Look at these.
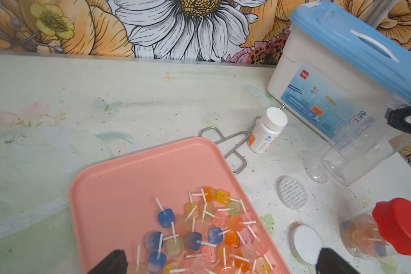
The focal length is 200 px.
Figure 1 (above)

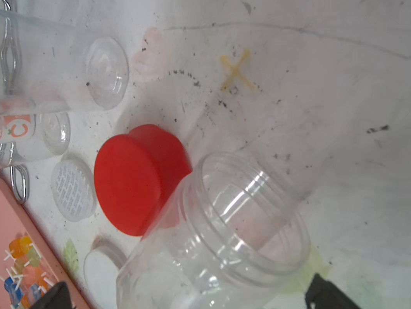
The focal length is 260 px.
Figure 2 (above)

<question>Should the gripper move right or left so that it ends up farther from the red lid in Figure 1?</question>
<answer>left</answer>
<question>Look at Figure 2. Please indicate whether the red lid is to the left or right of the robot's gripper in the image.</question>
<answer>left</answer>
